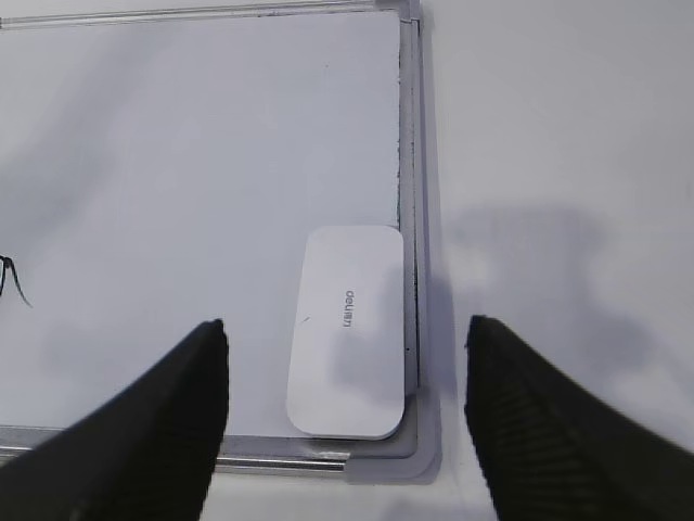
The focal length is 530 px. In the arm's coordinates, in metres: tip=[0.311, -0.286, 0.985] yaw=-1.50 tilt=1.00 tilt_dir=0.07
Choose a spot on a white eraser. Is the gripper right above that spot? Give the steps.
White eraser: at (347, 331)
Spot straight below the gripper: (342, 488)
Offset right in the picture ≈ 0.004 m
Offset up in the picture ≈ 0.075 m
Picture right, in the arm's axes = (cos(yaw), sin(yaw)) = (cos(-1.50), sin(-1.50)) = (0.071, -0.997)
Picture up, in the arm's axes = (-sin(yaw), cos(yaw)) = (0.997, 0.071)
Move = offset right × picture right + offset up × picture up = 0.004 × (0.071, -0.997) + 0.075 × (0.997, 0.071) = (0.075, 0.001) m
New position = tip + move = (0.311, -0.286) + (0.075, 0.001) = (0.386, -0.285) m
Length of the move = √(0.075² + 0.001²) = 0.075 m
Lined up (within 0.02 m)? 0.075 ≥ 0.02, so no
